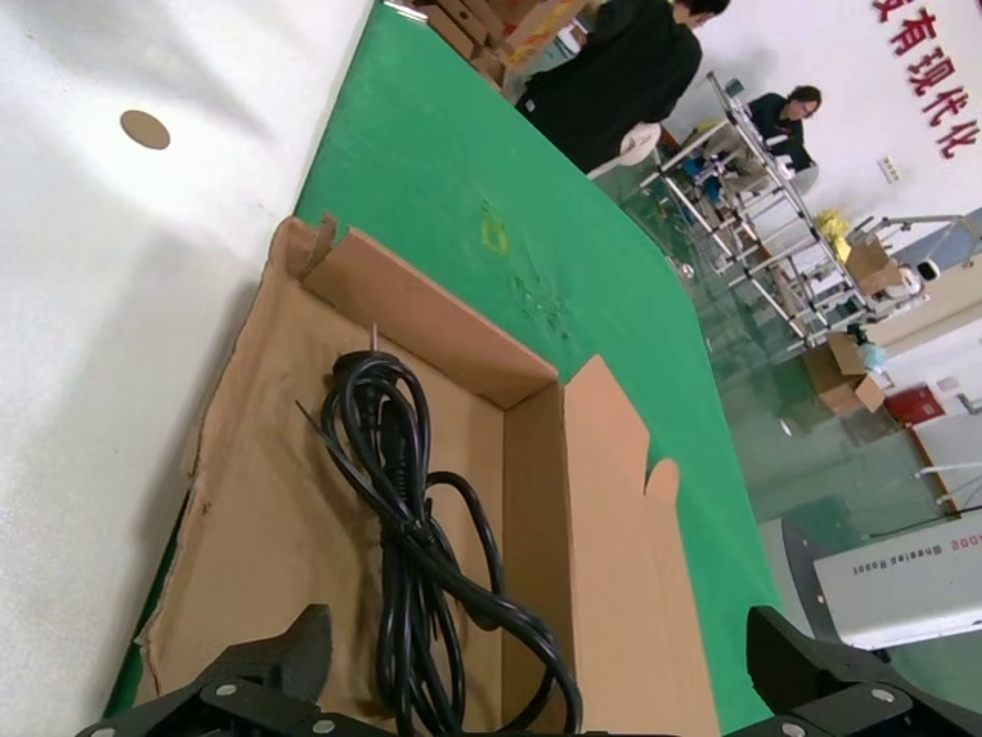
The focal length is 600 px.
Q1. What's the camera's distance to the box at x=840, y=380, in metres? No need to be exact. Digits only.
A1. 4.79

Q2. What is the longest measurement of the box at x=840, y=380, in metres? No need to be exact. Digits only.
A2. 0.58

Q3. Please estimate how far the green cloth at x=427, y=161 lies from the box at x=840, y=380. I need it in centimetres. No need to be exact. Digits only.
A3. 512

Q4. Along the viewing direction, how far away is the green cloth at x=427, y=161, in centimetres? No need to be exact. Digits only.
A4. 54

